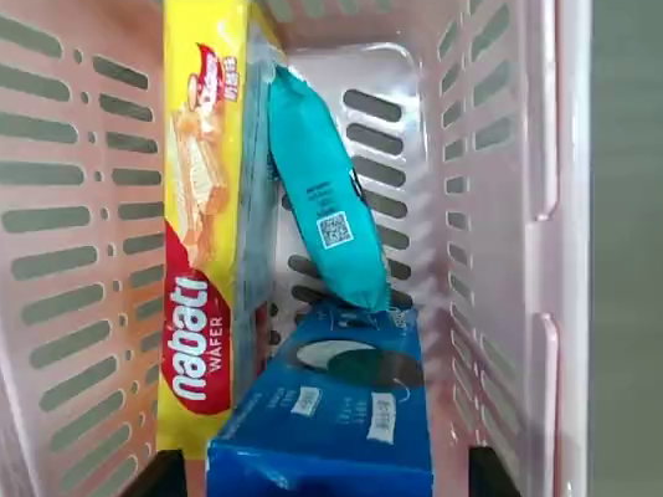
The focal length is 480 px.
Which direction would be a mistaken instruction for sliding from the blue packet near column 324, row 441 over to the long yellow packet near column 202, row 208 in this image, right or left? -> Right
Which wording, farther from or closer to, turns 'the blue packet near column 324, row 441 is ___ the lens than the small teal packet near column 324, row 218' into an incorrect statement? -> Farther from
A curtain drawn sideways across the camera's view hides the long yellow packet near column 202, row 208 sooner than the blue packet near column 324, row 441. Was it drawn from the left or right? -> Left
